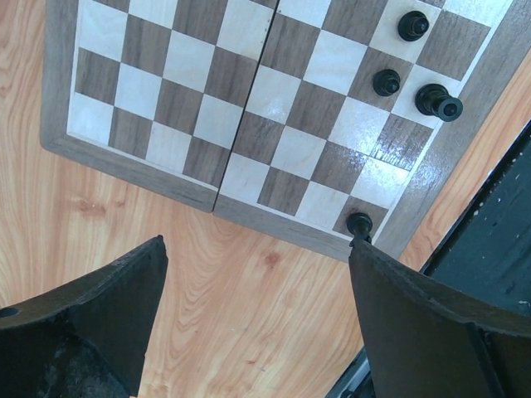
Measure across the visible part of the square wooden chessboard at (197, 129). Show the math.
Real size ≈ 30.3 cm
Opposite edges: (42, 129), (478, 129)
Size in pixels = 478 - 42 = 436 px
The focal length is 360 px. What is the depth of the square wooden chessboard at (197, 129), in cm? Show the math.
Depth = focal length × real size / size in pixels = 360 × 30.3 / 436 = 25.0 cm
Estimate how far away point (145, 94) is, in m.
0.244
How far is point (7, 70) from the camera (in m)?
0.278
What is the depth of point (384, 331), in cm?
10.8
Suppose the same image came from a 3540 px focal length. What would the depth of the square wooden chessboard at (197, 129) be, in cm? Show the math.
Depth = focal length × real size / size in pixels = 3540 × 30.3 / 436 = 246.0 cm
